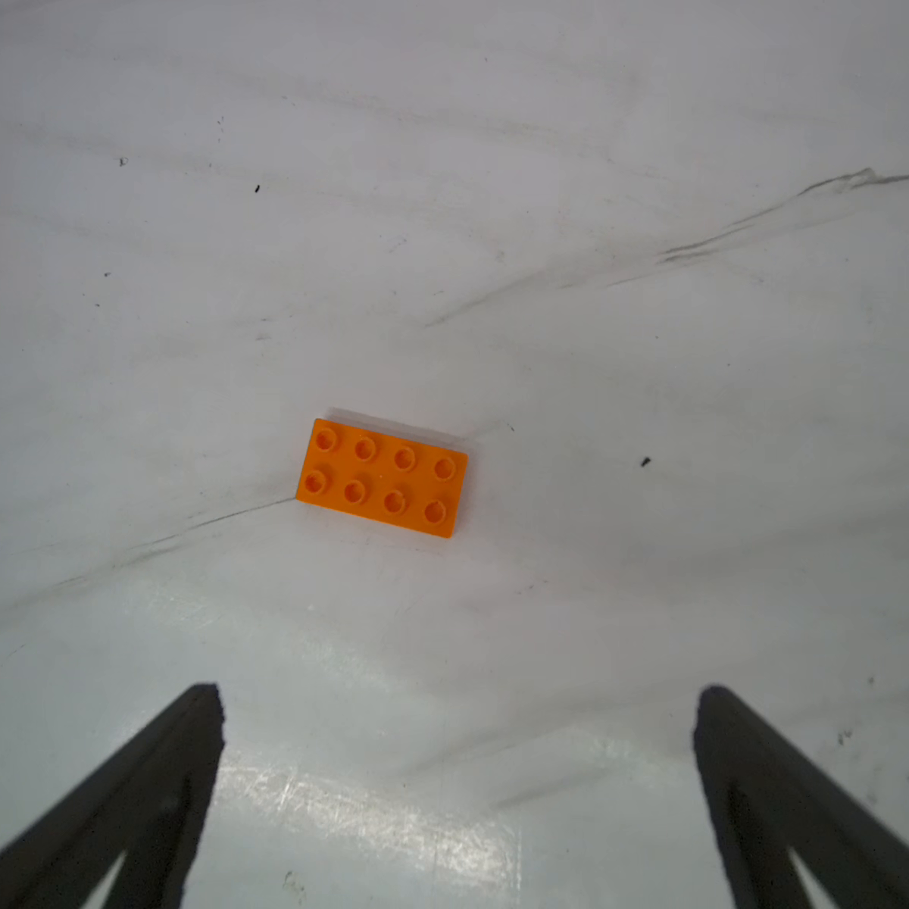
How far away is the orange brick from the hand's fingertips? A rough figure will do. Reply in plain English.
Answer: Straight-line range from the fingertips to the orange brick: 5 inches.
